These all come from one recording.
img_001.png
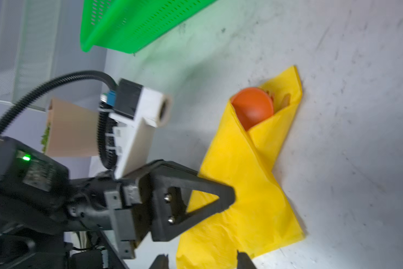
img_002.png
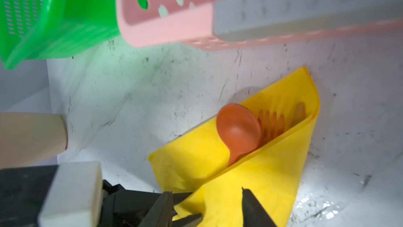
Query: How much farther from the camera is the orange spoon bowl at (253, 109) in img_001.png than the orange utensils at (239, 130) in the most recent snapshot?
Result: 3.7 cm
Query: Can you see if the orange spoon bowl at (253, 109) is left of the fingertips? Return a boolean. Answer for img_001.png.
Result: false
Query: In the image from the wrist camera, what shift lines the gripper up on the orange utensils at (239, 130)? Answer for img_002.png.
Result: right 3.0 cm, up 1.9 cm
